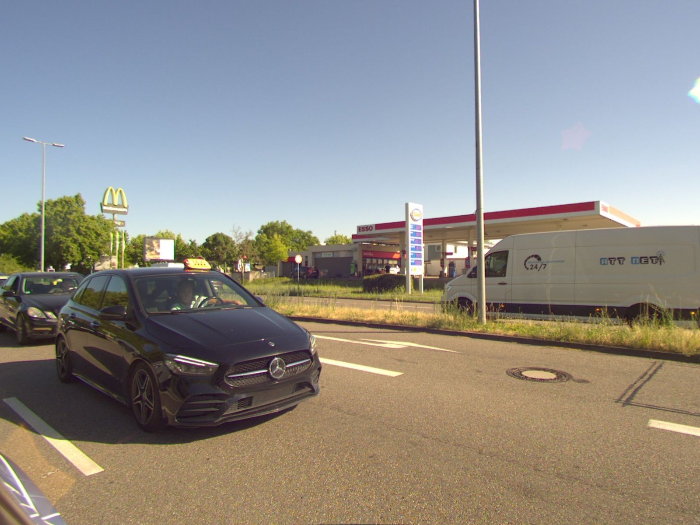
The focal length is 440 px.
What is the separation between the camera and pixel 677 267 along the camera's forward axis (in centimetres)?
911

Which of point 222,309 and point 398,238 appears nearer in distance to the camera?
point 222,309

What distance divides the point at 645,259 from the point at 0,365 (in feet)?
41.0

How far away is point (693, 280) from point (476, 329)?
4.57 metres

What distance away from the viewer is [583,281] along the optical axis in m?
10.3

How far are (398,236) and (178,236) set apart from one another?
137ft

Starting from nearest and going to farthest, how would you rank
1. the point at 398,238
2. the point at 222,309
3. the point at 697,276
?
the point at 222,309, the point at 697,276, the point at 398,238

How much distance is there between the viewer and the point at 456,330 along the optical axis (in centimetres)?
945

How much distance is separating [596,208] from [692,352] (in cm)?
2707

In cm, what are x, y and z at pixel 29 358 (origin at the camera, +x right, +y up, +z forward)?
(-558, -163, 778)

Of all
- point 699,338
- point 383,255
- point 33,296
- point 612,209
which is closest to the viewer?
point 699,338

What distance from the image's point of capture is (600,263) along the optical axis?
10.1 m

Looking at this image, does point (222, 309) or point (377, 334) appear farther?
point (377, 334)

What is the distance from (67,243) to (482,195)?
90.0m

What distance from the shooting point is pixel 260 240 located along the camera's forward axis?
7846cm

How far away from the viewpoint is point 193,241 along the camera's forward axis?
7009 cm

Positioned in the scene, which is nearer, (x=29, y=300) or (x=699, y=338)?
(x=699, y=338)

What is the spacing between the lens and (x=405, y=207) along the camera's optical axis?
31.2m

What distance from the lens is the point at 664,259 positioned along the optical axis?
30.4 feet

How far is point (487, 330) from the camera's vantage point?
30.1 ft

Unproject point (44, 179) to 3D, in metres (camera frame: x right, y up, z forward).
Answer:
(-21.09, 5.62, 30.74)

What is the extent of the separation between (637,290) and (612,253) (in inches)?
37.9

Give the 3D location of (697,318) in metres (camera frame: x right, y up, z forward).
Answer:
(7.16, -1.12, 8.81)
